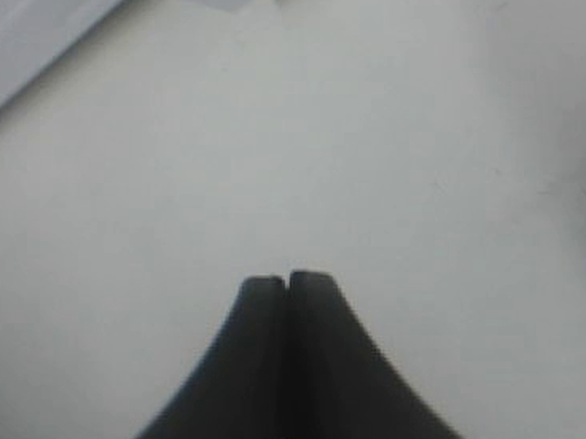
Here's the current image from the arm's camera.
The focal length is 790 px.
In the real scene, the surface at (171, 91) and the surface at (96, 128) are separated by 4.2 centimeters, point to point.
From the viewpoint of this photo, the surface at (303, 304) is 10.6 centimeters away.
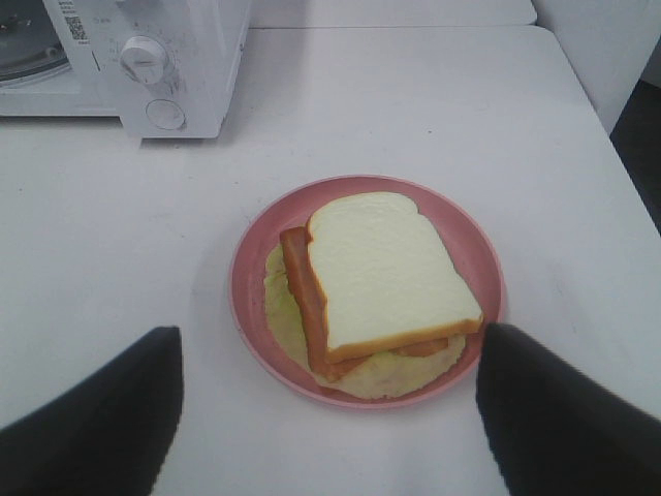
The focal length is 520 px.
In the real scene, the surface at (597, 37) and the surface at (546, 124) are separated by 12.2 centimeters, point to point.
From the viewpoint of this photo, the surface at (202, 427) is 35.3 centimeters away.
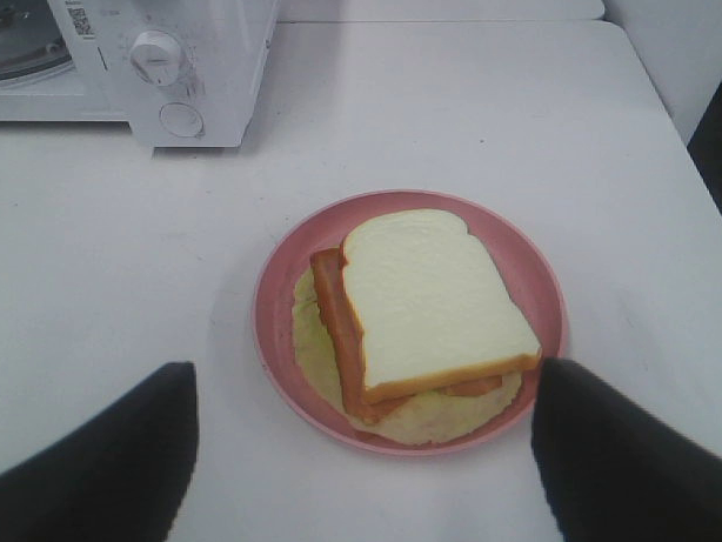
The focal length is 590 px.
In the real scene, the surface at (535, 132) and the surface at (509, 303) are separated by 24.9 centimeters, point to point.
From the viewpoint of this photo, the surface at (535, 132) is 55.5 centimeters away.
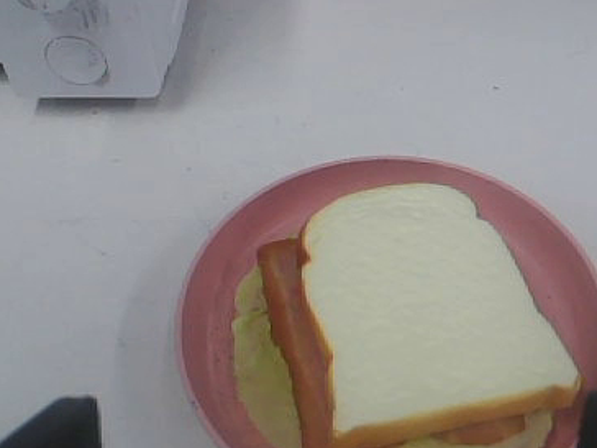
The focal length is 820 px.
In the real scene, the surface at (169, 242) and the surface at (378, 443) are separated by 18.7 centimeters, point to point.
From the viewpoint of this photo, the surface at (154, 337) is 42.8 centimeters away.
